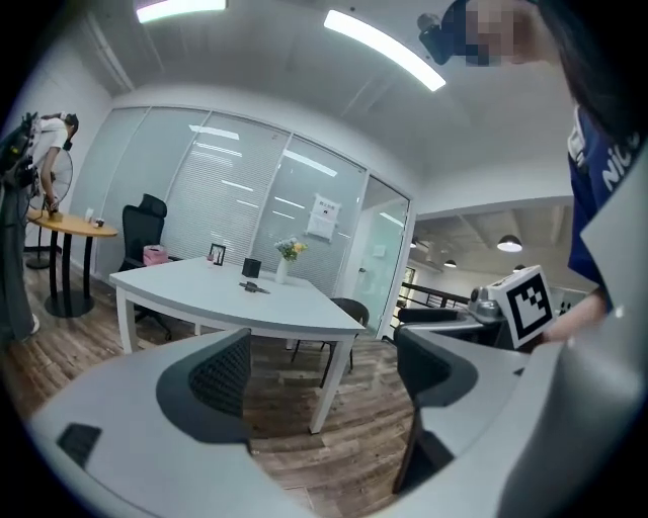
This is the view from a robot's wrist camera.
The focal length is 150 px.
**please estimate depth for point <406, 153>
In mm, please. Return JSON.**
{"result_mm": 2183}

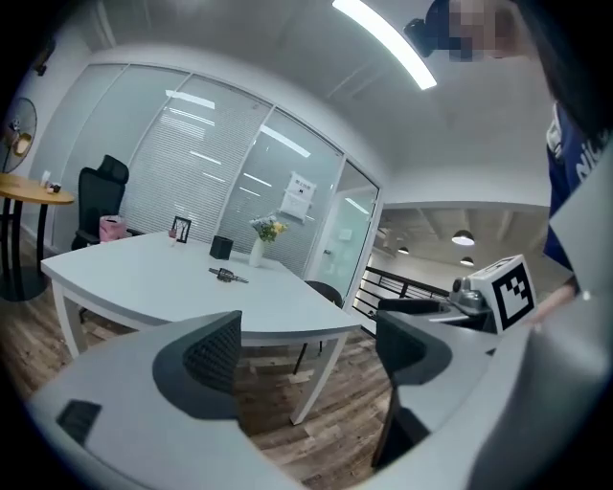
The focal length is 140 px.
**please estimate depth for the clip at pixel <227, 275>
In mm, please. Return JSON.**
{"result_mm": 510}

